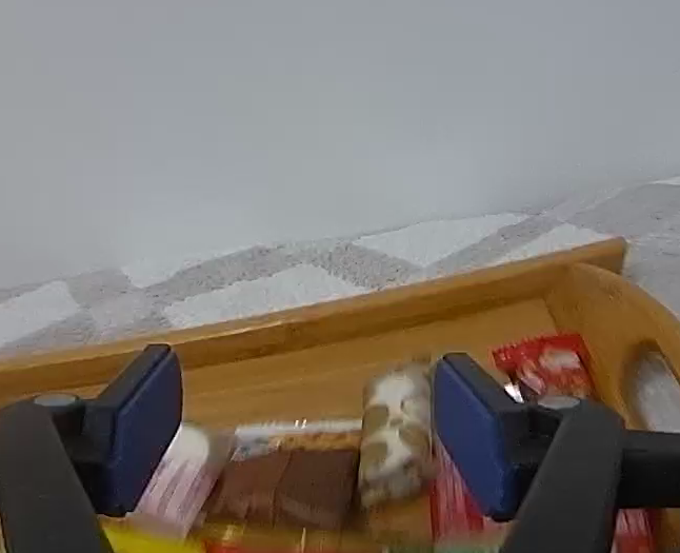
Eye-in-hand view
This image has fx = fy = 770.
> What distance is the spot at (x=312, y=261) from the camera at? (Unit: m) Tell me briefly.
0.487 meters from the camera.
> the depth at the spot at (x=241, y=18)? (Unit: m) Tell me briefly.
Roughly 0.462 meters from the viewpoint.
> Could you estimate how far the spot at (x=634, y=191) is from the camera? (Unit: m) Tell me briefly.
Close to 0.476 meters.
